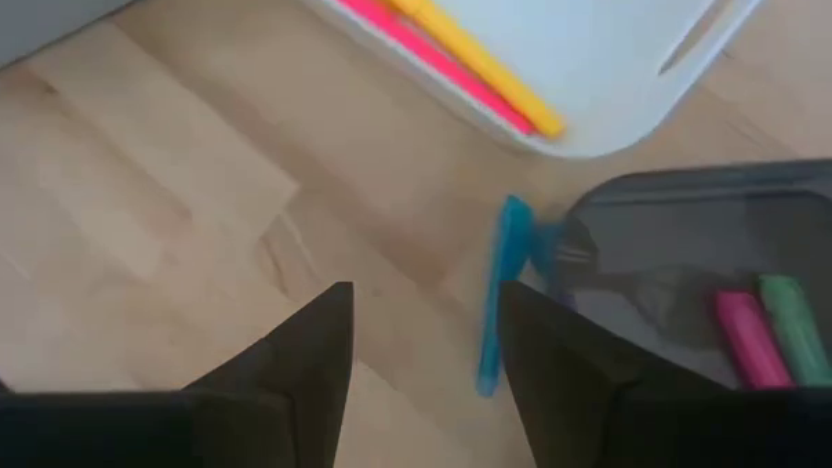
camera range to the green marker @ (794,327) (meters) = 0.168
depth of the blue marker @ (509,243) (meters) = 0.190
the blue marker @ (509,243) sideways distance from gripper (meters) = right 0.042
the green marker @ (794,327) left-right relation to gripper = right
